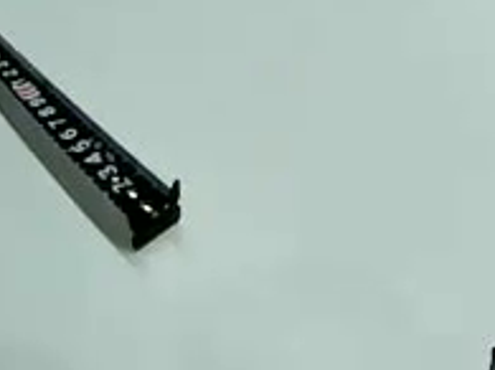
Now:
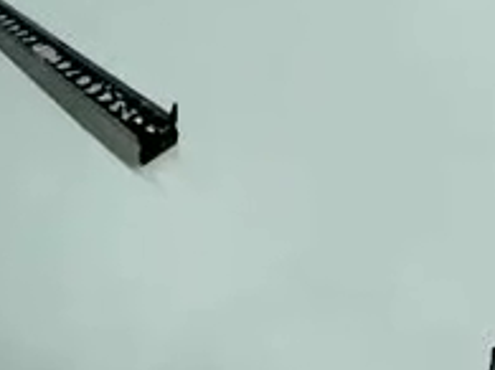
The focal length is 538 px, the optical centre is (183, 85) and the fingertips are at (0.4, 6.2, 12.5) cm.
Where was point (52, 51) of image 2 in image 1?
[34, 91]
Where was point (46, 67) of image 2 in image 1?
[26, 111]
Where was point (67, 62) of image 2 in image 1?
[50, 106]
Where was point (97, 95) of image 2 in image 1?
[83, 155]
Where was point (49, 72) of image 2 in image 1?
[29, 118]
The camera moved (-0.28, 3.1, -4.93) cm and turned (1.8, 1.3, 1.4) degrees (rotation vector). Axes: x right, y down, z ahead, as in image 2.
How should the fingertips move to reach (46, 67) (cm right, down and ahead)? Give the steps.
Same point in image 1: (26, 111)
Lens distortion: small
Corrected for the turn = (26, 111) rotated by (-1.8, -1.3, -1.4) degrees = (13, 132)
Parallax in y = 132 - 67 = 65 px
Pixels from centre = 132 - 85 = 47 px
Depth = (focal length * move down - pixels from centre * move ahead) / parallax = (538 * 3.1 - 47 * (-4.93)) / 65 = (1667.8 - (-231.71)) / 65 = 1899.51 / 65 = 29.2 cm
Right of the camera ≈ -7.6 cm
Down from the camera ≈ -1.0 cm
Offset = (right, down, depth) - fingertips = (-7.6, -1.0, 29.2) - (0.4, 6.2, 12.5) = (-8.0, -7.2, 16.7) cm
Would the fingertips close on that exact spot? no
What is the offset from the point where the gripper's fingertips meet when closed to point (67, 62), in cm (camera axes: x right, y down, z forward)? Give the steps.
Same point in image 1: (50, 106)
Lens distortion: small
Corrected for the turn = (50, 106) rotated by (-1.8, -1.3, -1.4) degrees = (37, 127)
Parallax in y = 127 - 62 = 65 px
Pixels from centre = 127 - 85 = 42 px
Depth = (focal length * move down - pixels from centre * move ahead) / parallax = (538 * 3.1 - 42 * (-4.93)) / 65 = (1667.8 - (-207.06)) / 65 = 1874.86 / 65 = 28.8 cm
Right of the camera ≈ -6.4 cm
Down from the camera ≈ -1.3 cm
Offset = (right, down, depth) - fingertips = (-6.4, -1.3, 28.8) - (0.4, 6.2, 12.5) = (-6.8, -7.5, 16.3) cm
Would the fingertips close on that exact spot? no
